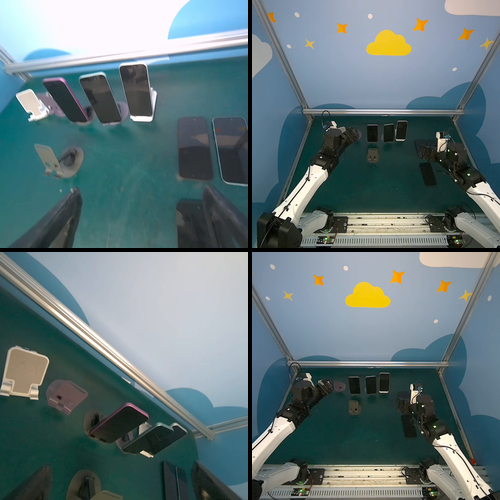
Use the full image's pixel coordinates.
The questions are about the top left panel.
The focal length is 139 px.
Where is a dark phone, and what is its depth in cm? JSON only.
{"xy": [190, 221], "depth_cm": 26.0}
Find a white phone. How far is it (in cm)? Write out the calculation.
Pixel: (136, 90)
Edges: (133, 62), (147, 121)
Apparent size = sqrt((147 - 133)^2 + (121 - 62)^2) = 61 px
Real size ≈ 16.2 cm
Depth = focal length * real size / apparent size = 139 * 16.2 / 61 = 36.9 cm
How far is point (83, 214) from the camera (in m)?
0.32
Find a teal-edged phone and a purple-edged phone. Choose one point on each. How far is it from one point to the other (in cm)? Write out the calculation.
Teal-edged phone: at (99, 97), depth ≈ 36.1 cm
Purple-edged phone: at (65, 99), depth ≈ 38.3 cm
Offset across the image ≈ 10.0 cm
Depth offset = 38.3 - 36.1 = 2.2 cm
Total distance = sqrt(offset across the image^2 + depth offset^2) = sqrt(10.0^2 + 2.2^2) = 10.2 cm
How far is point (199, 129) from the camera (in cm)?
35.4
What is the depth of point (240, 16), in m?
0.40
